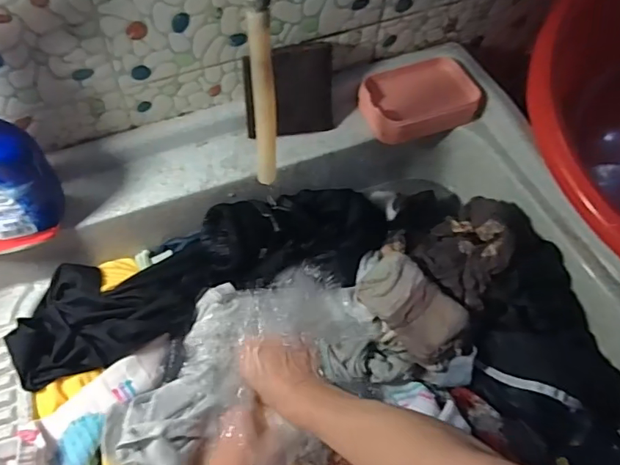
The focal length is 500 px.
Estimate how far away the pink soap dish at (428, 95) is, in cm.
58.6
